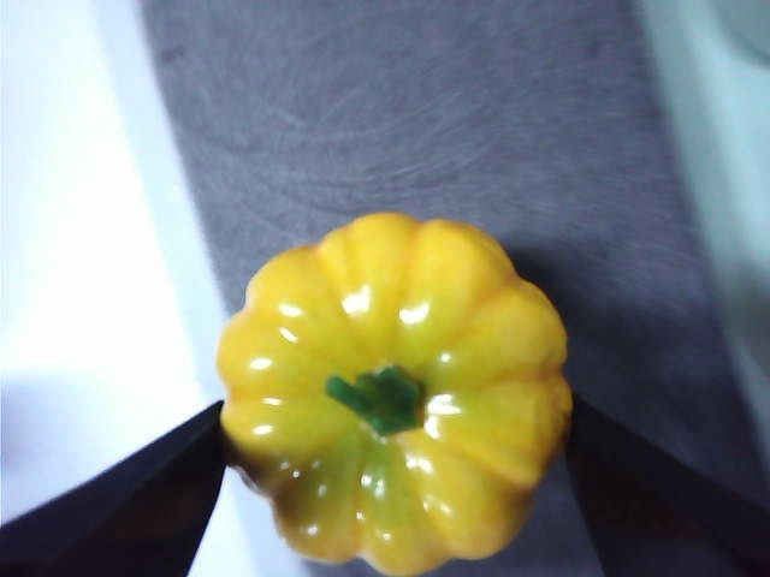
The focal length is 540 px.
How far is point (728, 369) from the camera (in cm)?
16.8
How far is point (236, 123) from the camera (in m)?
0.19
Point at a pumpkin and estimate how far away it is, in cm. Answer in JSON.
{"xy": [391, 390], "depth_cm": 9.1}
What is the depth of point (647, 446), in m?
0.10
